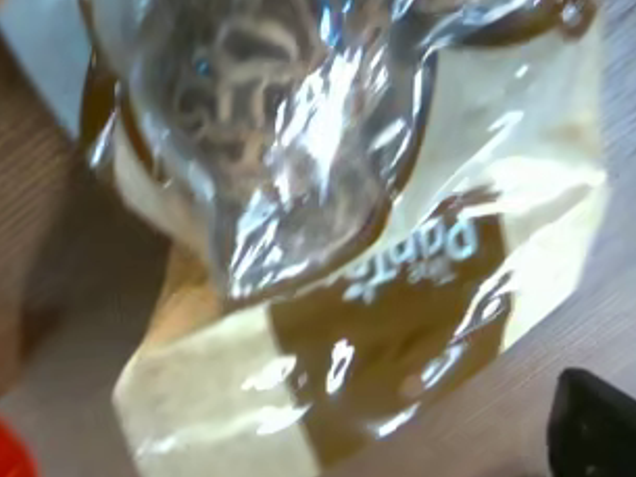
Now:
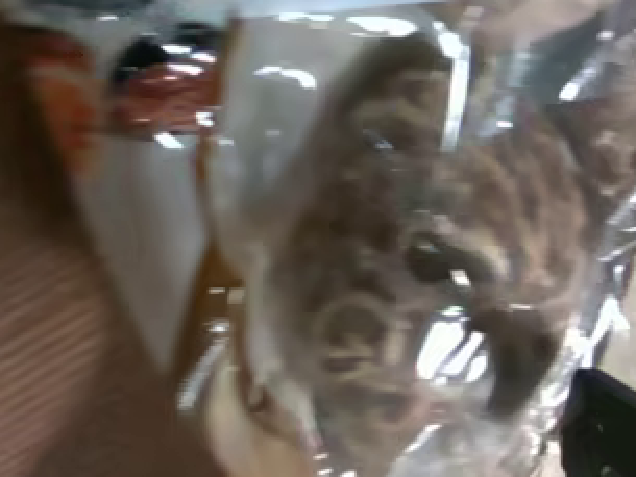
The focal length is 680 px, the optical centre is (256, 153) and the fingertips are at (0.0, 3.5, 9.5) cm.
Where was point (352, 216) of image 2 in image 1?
[194, 28]
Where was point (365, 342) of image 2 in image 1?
[205, 108]
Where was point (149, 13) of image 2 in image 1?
out of view
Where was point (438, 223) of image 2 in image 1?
[242, 22]
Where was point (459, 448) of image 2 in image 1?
[299, 185]
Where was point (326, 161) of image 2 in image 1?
out of view
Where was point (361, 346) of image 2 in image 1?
[202, 111]
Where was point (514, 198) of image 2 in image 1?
[302, 2]
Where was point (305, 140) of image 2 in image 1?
out of view
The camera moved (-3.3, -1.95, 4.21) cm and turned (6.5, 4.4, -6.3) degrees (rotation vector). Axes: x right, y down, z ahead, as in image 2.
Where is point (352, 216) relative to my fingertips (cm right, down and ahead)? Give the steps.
Match in image 1: (194, 28)
Lens distortion: small
Corrected for the turn = (194, 28) rotated by (-6.5, -4.4, 6.3) degrees = (152, 97)
Parallax in x = 152 - 352 = -200 px
Pixels from centre = 152 - 256 = -104 px
Depth = (focal length * move right - pixels from centre * move ahead) / parallax = (680 * (-3.3) - (-104) * 4.21) / (-200) = (-2244 - (-437.84)) / (-200) = -1806.16 / (-200) = 9.0 cm
Right of the camera = (x - centre x) * depth / focal length = (352 - 256) * 9.0 / 680 = 1.3 cm
Down from the camera = (y - centre y) * depth / focal length = (216 - 153) * 9.0 / 680 = 0.8 cm
Offset = (right, down, depth) - fingertips = (1.3, 0.8, 9.0) - (0.0, 3.5, 9.5) = (1.3, -2.7, -0.5) cm
If I closed now, would that point be between the fingertips? no
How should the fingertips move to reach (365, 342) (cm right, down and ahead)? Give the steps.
Match in image 1: (205, 108)
Lens distortion: small
Corrected for the turn = (205, 108) rotated by (-6.5, -4.4, 6.3) degrees = (153, 177)
Parallax in x = 153 - 365 = -212 px
Pixels from centre = 153 - 256 = -103 px
Depth = (focal length * move right - pixels from centre * move ahead) / parallax = (680 * (-3.3) - (-103) * 4.21) / (-212) = (-2244 - (-433.63)) / (-212) = -1810.37 / (-212) = 8.5 cm
Right of the camera = (x - centre x) * depth / focal length = (365 - 256) * 8.5 / 680 = 1.4 cm
Down from the camera = (y - centre y) * depth / focal length = (342 - 153) * 8.5 / 680 = 2.4 cm
Offset = (right, down, depth) - fingertips = (1.4, 2.4, 8.5) - (0.0, 3.5, 9.5) = (1.4, -1.1, -1.0) cm
If I closed now, would that point be between the fingertips? maybe
